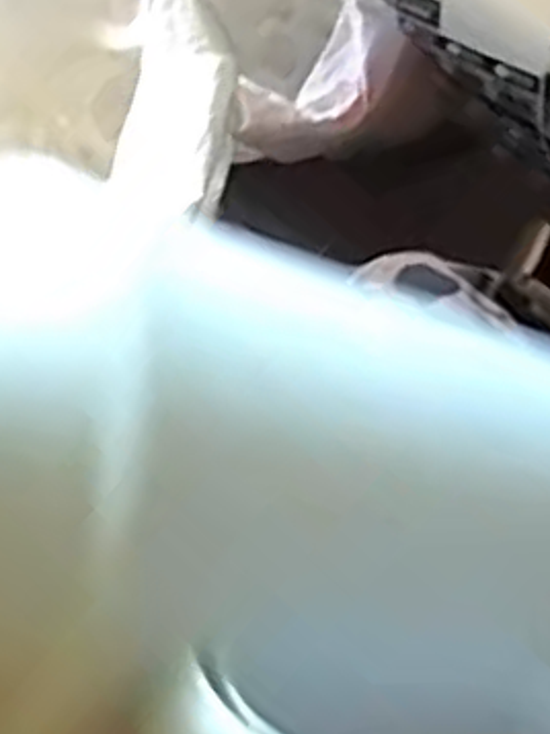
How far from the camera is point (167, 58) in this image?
0.699 metres

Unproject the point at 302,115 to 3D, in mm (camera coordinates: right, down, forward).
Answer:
(23, -210, 963)

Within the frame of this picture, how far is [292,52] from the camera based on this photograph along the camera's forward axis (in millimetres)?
1157

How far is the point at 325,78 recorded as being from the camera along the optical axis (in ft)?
3.357

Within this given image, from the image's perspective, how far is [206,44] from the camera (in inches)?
27.59

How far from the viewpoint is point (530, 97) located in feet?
2.043

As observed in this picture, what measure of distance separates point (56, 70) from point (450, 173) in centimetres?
52.8

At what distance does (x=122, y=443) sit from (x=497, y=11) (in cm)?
45.5

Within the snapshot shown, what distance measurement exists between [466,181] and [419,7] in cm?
53.8

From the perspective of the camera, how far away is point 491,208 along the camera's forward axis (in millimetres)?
1169

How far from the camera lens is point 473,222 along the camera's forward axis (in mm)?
1192

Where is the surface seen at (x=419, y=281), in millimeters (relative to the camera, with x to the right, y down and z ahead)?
(69, -42, 568)

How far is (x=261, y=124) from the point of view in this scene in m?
0.965

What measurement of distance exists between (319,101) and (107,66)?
0.318m

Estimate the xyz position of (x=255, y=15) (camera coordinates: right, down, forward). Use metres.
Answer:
(-0.020, -0.371, 1.206)

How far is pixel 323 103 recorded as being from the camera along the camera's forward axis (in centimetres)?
99.4

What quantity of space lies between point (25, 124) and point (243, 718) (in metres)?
0.577
